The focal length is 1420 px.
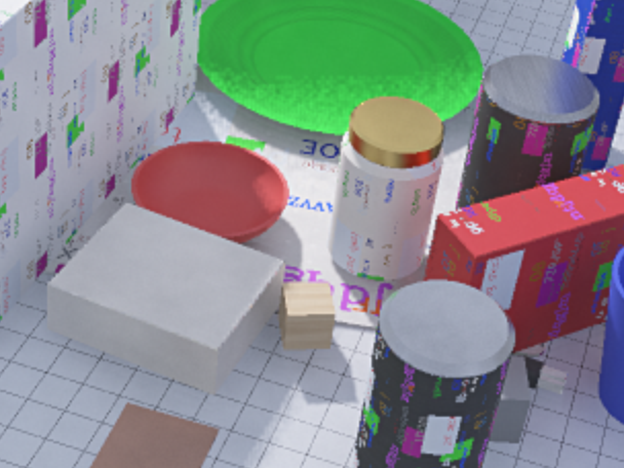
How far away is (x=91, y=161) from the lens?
0.867 m

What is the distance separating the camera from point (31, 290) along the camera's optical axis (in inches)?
33.18

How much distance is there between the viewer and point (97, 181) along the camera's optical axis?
0.887 meters

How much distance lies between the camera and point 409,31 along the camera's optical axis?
1.093 m

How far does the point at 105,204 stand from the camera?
90.6 centimetres

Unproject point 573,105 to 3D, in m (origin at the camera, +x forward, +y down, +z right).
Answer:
(0.851, -0.078, 0.159)

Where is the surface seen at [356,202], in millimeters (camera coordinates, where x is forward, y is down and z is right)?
(839, -19, 26)

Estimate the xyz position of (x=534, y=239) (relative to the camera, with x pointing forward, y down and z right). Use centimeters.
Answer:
(77.9, 0.3, 12.3)

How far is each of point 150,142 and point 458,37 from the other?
0.269 m

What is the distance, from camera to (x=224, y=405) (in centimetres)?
78.8

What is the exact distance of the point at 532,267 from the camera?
794 millimetres

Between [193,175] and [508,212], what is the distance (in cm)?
22.8

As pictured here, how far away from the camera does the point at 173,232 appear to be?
837 millimetres

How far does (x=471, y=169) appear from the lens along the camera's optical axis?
895 millimetres
